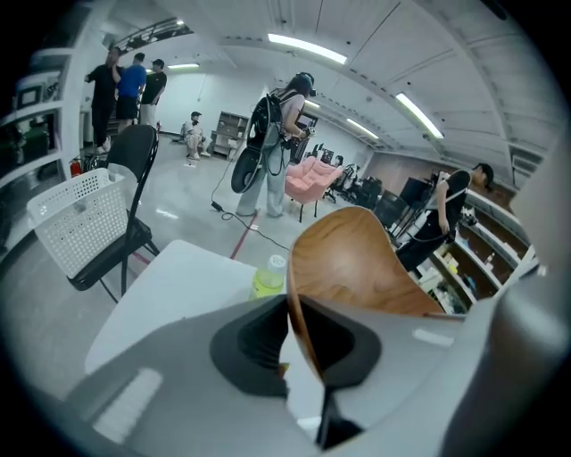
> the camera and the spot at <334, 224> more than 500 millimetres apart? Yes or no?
no
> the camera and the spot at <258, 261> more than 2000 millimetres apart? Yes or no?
no
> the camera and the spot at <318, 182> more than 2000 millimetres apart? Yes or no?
no
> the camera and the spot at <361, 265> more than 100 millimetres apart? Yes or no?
yes
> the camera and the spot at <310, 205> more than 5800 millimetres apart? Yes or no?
no
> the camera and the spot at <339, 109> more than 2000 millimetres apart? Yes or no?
yes
